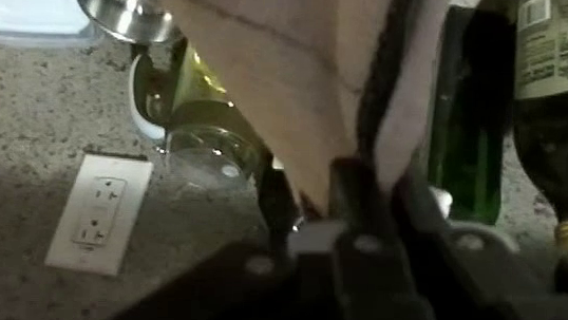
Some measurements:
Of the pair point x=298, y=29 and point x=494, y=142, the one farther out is point x=494, y=142.
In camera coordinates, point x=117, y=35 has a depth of 71 centimeters.
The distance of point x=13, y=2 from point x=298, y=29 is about 66 centimeters.
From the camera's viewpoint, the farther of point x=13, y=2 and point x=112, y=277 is point x=13, y=2.
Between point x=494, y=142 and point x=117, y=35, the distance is 35 centimeters.
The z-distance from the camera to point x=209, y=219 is 67 centimeters.
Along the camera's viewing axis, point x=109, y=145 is 72 centimeters out.
